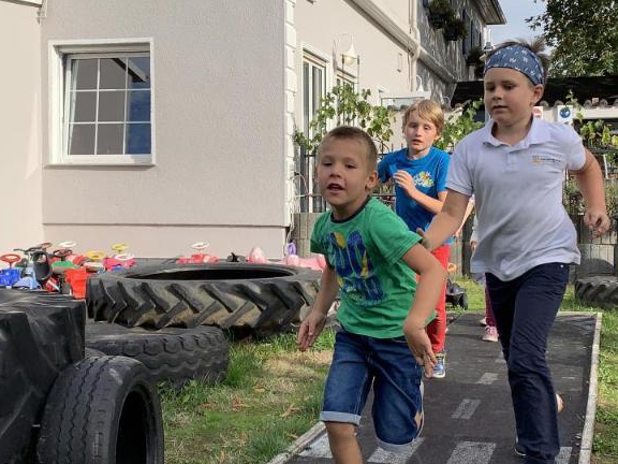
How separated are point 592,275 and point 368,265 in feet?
25.3

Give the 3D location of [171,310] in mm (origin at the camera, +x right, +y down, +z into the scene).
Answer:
(-847, 487, 5754)

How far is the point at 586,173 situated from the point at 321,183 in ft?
3.69

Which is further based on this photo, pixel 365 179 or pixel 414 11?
pixel 414 11

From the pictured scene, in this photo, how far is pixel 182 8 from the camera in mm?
10283

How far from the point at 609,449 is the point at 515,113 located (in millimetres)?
1581

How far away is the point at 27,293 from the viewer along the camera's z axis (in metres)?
3.28

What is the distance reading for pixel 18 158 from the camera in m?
10.5

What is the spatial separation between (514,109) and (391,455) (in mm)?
1578

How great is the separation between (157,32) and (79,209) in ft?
7.15

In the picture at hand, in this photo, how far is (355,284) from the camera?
312cm

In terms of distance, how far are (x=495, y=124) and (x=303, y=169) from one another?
6979 mm

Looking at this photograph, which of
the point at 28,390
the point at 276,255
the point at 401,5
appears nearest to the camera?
the point at 28,390

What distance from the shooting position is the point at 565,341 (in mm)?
6578

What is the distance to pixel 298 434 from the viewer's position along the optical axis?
167 inches

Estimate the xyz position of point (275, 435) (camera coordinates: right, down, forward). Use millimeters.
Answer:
(-147, 906, 4118)

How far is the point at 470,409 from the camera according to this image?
473 centimetres

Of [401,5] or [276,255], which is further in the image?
[401,5]

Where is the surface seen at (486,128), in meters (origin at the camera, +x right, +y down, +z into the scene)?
(0.70, -0.41, 3.58)

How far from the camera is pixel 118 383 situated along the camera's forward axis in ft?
9.40

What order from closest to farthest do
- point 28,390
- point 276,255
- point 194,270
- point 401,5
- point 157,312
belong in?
point 28,390 → point 157,312 → point 194,270 → point 276,255 → point 401,5

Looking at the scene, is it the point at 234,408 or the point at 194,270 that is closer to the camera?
the point at 234,408

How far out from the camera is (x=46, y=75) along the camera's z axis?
10716 mm
